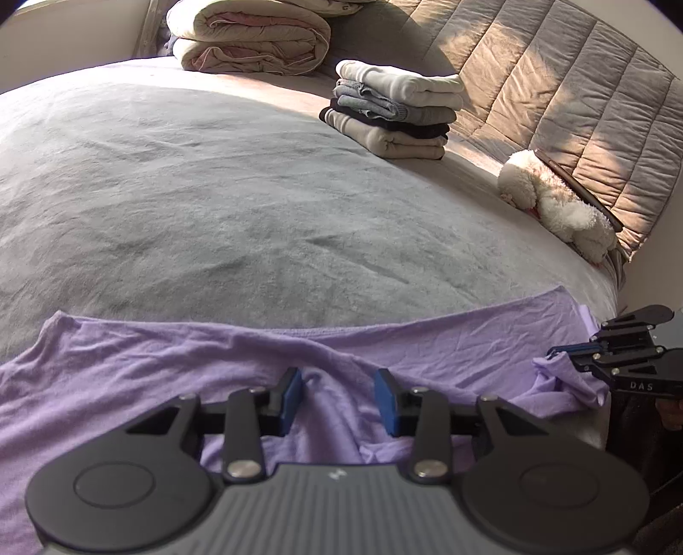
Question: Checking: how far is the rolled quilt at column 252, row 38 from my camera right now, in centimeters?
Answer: 72.2cm.

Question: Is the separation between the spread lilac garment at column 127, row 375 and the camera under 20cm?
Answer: Yes.

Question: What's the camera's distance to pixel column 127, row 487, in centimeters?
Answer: 4.6cm.

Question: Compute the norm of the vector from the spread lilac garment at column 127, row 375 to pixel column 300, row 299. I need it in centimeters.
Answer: 11.8cm.

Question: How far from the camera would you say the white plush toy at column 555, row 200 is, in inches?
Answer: 20.1in.

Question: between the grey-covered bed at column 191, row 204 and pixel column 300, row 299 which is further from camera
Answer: The grey-covered bed at column 191, row 204.

